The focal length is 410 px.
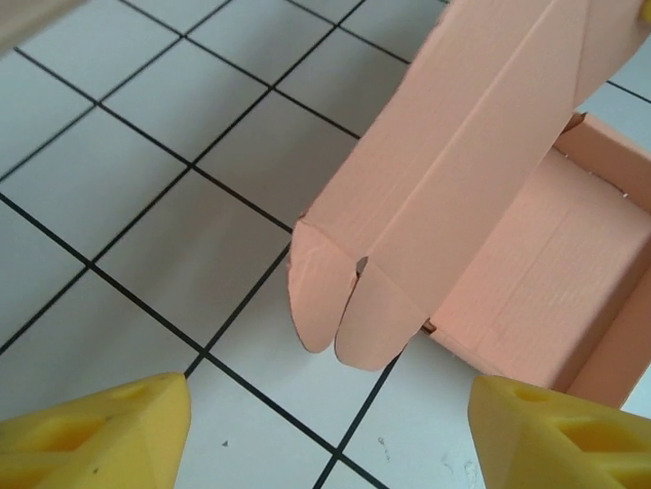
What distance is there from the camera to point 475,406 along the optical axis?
0.299 ft

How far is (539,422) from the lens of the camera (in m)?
0.068

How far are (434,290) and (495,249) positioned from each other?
8.7 cm

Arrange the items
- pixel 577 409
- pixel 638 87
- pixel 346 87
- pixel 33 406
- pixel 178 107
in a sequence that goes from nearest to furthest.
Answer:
pixel 577 409, pixel 33 406, pixel 178 107, pixel 346 87, pixel 638 87

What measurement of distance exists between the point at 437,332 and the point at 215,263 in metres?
0.151

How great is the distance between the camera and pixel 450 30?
12.0 centimetres

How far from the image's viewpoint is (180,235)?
0.284 m

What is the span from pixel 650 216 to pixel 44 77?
0.464 meters

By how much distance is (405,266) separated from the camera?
0.158 metres

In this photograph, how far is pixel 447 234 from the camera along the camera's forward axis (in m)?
0.176

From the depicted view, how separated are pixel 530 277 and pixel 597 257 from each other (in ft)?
0.147

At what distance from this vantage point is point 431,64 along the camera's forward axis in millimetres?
120

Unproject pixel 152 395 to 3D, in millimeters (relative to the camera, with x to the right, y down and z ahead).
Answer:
(-34, 29, 78)

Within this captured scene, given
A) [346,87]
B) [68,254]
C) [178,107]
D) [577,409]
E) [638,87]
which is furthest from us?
[638,87]

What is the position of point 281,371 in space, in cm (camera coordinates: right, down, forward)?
(-2.7, 7.9, 25.1)

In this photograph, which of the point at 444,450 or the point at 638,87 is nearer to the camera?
the point at 444,450

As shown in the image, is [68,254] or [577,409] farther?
[68,254]

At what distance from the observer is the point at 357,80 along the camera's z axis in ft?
1.165

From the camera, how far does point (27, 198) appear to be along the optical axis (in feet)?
0.941

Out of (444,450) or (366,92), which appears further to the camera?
(366,92)

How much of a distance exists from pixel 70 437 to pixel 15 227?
10.62 inches

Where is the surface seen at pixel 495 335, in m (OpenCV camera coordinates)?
(0.109, 0.058, 0.259)

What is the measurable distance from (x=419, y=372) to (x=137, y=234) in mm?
212
